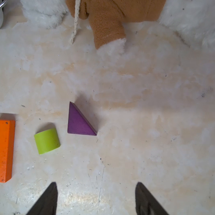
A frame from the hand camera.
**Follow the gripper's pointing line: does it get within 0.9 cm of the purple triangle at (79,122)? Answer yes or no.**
no

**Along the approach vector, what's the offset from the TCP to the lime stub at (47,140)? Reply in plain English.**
In the pointing direction, the distance still to close between the jaws and the lime stub at (47,140) is 10.7 cm.

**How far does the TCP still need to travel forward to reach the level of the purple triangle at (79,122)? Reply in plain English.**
Along the gripper's pointing direction, the purple triangle at (79,122) lies ahead of the fingertips by 10.6 cm.

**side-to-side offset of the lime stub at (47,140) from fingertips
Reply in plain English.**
The lateral offset of the lime stub at (47,140) from the gripper fingertips is 7.2 cm left.

